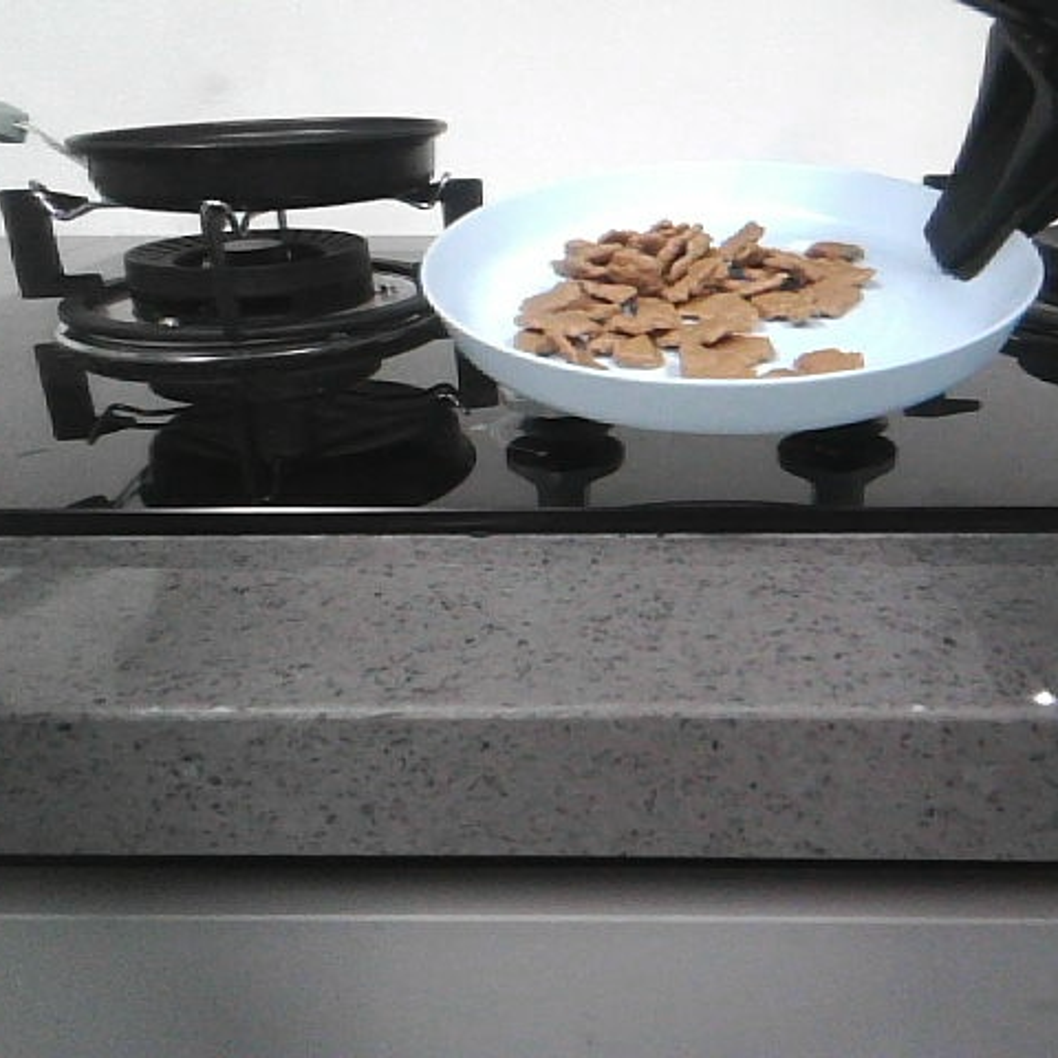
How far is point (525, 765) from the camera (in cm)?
23.9
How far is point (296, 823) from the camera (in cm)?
24.6
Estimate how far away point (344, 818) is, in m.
0.25
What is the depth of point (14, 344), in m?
0.83
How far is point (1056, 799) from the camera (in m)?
0.24
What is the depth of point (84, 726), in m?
0.24
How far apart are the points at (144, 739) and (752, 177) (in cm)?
28.5
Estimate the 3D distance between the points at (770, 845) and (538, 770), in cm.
5.5
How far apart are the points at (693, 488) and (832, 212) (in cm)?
47.6
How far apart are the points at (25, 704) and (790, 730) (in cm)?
16.6
